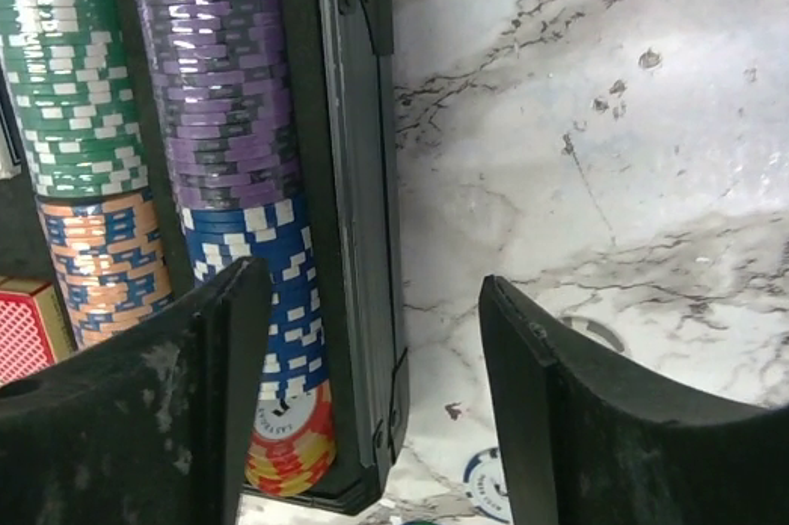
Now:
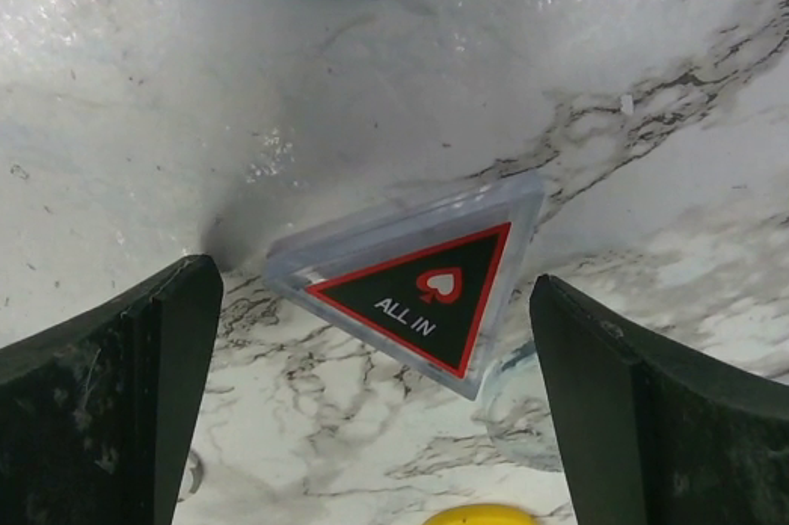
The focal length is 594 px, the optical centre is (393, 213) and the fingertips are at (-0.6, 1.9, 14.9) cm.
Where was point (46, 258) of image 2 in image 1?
[695, 147]
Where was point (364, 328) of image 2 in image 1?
out of view
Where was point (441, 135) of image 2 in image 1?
out of view
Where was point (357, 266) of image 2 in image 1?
out of view
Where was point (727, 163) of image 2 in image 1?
out of view
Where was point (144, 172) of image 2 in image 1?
out of view
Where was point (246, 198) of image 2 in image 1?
out of view
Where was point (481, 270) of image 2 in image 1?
out of view
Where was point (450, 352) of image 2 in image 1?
out of view
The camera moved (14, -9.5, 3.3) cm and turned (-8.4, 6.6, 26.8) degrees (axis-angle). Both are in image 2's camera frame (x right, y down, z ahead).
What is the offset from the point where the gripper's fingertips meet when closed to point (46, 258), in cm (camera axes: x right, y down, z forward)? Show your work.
In image 1: (695, 147)
Lens distortion: small
Without the rotation = (695, 147) rotated by (8.4, -6.6, -26.8) degrees = (546, -50)
Shift in x = 546 - 46 = 500 px
Pixels from centre = 546 - 393 = 153 px
Depth = (focal length · move right - pixels from centre · move ahead) / shift = (594 · 14 - 153 · 3.3) / 500 = (8316 - 504.9) / 500 = 7811.1 / 500 = 15.6 cm
Right of the camera ≈ -9.3 cm
Down from the camera ≈ 1.2 cm
From the fingertips = (right, down, depth) - fingertips = (-9.3, 1.2, 15.6) - (-0.6, 1.9, 14.9) = (-8.7, -0.7, 0.7) cm
Between the fingers? no
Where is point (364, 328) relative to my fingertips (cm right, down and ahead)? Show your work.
In image 1: out of view, so can't triangulate
Depth ≈ 15.6 cm
Right of the camera = (x - centre x) · depth / focal length = (364 - 393) · 15.6 / 594 = -0.8 cm
Down from the camera = (y - centre y) · depth / focal length = (328 - 213) · 15.6 / 594 = 3.0 cm
From the fingertips = (right, down, depth) - fingertips = (-0.8, 3.0, 15.6) - (-0.6, 1.9, 14.9) = (-0.2, 1.1, 0.7) cm
Between the fingers? maybe
